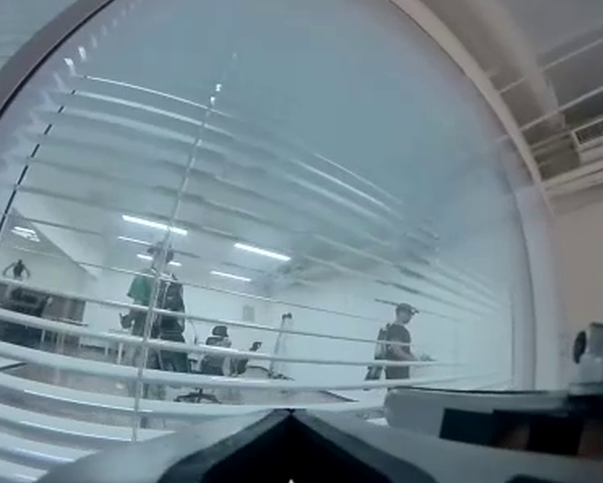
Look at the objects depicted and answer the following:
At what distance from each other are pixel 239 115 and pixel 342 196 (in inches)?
5.52

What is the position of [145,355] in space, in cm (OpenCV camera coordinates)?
(-10.9, 7.7, 13.8)

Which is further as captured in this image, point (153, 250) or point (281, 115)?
point (281, 115)

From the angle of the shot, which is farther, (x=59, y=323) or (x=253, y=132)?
(x=253, y=132)

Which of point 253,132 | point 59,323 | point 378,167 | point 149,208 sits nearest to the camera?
point 59,323

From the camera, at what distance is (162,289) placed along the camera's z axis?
0.159m

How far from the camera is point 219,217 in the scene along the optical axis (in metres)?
0.198

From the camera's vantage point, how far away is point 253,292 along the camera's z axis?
7.72 inches

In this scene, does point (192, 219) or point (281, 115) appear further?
point (281, 115)

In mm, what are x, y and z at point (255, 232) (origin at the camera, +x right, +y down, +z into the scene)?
(-40, -8, 211)

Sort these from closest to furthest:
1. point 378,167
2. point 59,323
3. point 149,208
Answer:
point 59,323 < point 149,208 < point 378,167

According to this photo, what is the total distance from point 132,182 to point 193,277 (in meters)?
0.091

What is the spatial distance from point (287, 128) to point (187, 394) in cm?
27.2

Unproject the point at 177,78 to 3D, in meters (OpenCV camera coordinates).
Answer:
(-0.119, -0.168, 0.213)

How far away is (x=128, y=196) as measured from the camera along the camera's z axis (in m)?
0.164

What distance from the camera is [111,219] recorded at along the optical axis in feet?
0.498

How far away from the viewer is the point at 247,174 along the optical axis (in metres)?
0.222

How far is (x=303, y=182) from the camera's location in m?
0.254

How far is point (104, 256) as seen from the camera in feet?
0.469

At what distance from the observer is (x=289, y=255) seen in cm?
22.3

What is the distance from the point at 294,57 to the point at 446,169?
34.4cm

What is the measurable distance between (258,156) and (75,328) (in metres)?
0.209

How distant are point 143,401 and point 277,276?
146 mm
